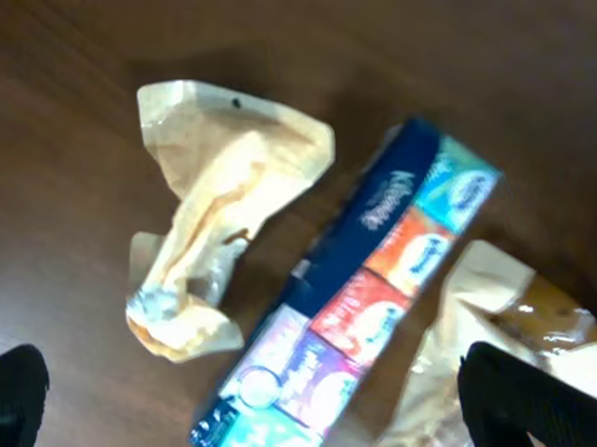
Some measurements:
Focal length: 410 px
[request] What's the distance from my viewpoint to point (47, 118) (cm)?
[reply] around 29.7 cm
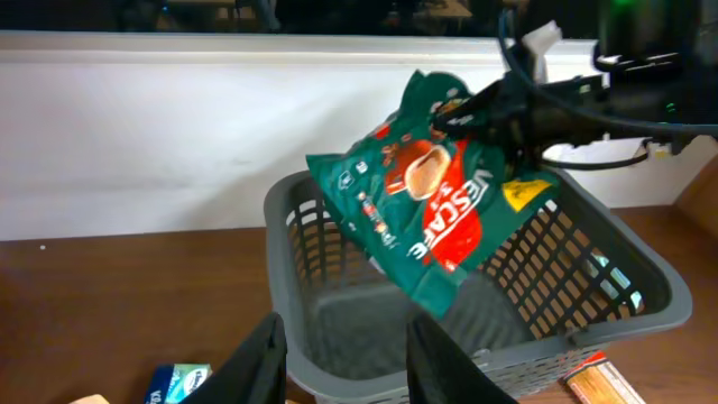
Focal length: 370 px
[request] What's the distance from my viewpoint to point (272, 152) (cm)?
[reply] around 68.8 cm
